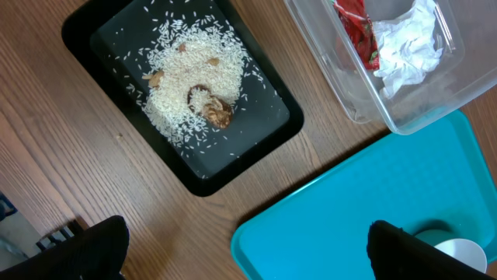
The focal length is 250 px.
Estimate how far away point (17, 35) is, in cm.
31.5
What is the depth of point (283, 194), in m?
0.393
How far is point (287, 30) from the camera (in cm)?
34.1
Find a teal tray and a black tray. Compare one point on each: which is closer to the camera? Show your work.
Teal tray: at (415, 183), depth ≈ 40.6 cm
Black tray: at (268, 123), depth ≈ 36.6 cm
Depths: 36.6 < 40.6
Closer: black tray
